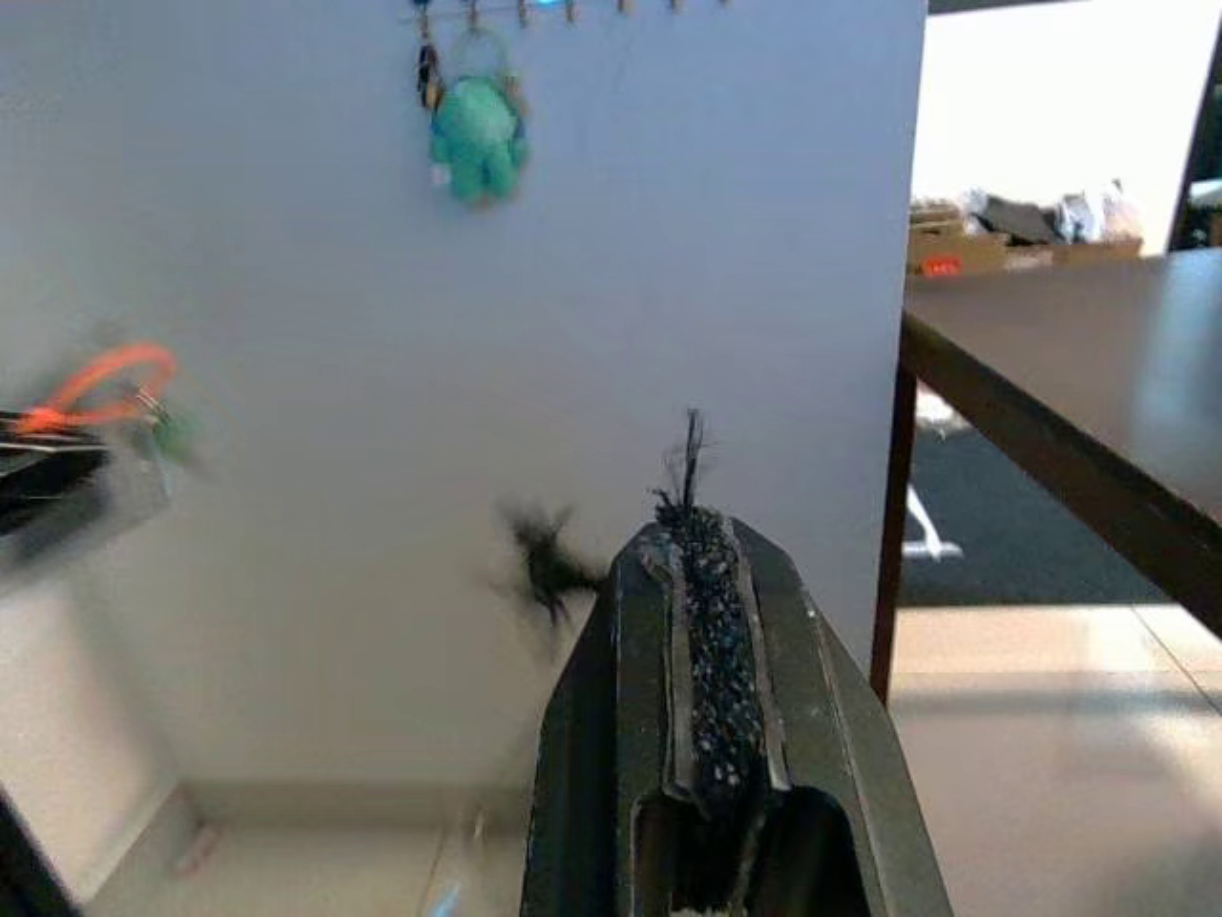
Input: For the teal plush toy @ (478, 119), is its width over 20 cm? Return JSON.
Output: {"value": false}
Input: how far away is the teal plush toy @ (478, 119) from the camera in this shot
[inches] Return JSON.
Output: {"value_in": 24.6}
